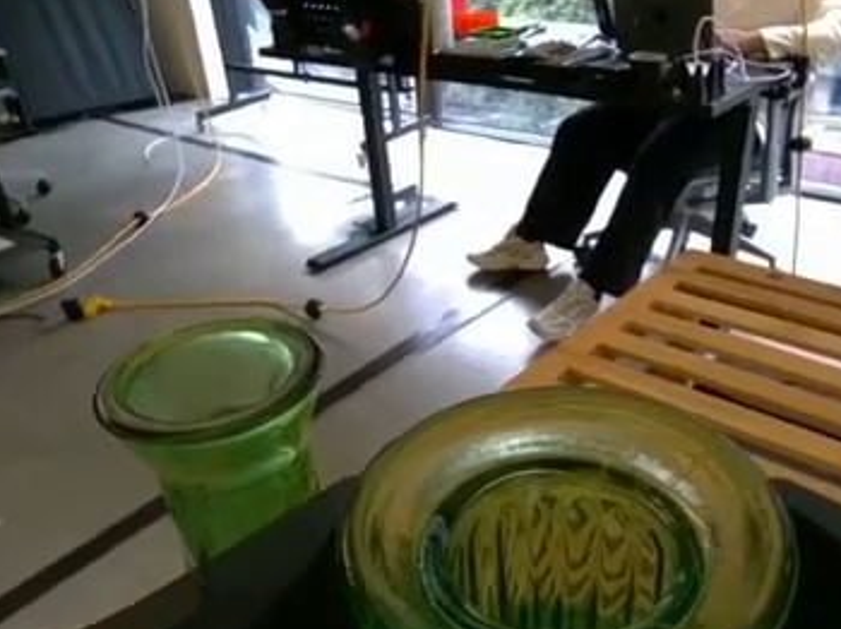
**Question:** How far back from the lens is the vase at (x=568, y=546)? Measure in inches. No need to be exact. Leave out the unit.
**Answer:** 3

